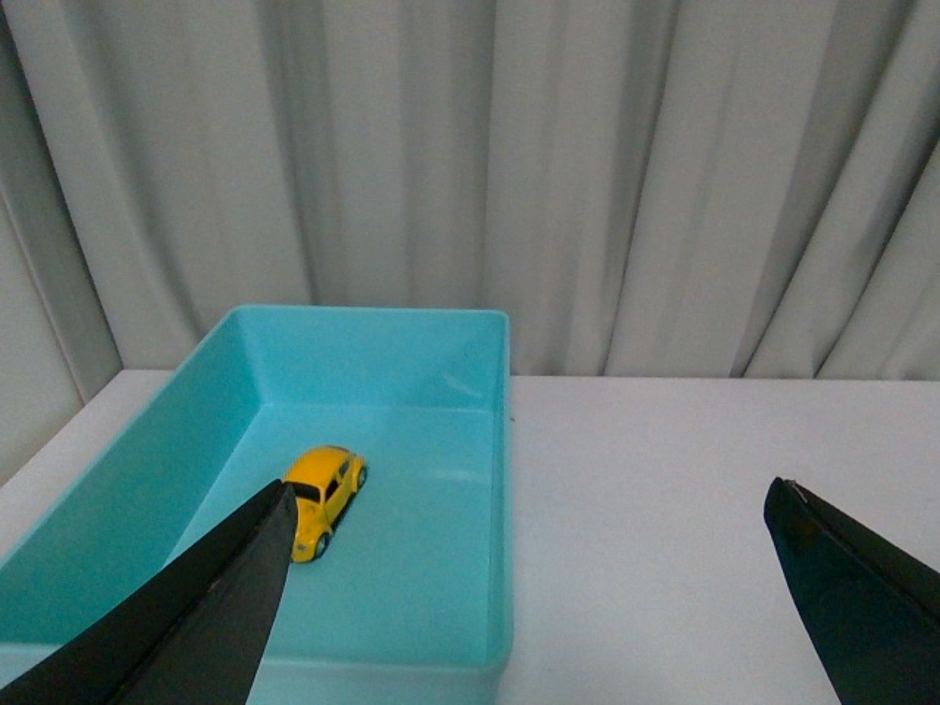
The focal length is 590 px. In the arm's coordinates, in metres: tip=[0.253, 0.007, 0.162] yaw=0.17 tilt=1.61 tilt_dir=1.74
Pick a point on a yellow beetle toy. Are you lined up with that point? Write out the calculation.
Yellow beetle toy: pixel (325, 501)
Going straight down, the gripper lands: below the picture
Error right in the picture ≈ -0.097 m
Error up in the picture ≈ 0.215 m
Picture right, in the arm's axes = (cos(yaw), sin(yaw)) = (cos(0.17), sin(0.17)) = (0.986, 0.169)
Picture up, in the arm's axes = (-sin(yaw), cos(yaw)) = (-0.169, 0.986)
Move = error right × picture right + error up × picture up = -0.097 × (0.986, 0.169) + 0.215 × (-0.169, 0.986) = (-0.132, 0.196) m
Goal = tip + move = (0.253, 0.007) + (-0.132, 0.196) = (0.121, 0.203) m
Length of the move = √((-0.132)² + 0.196²) = 0.236 m
Lined up (within 0.02 m)? 0.236 ≥ 0.02, so no
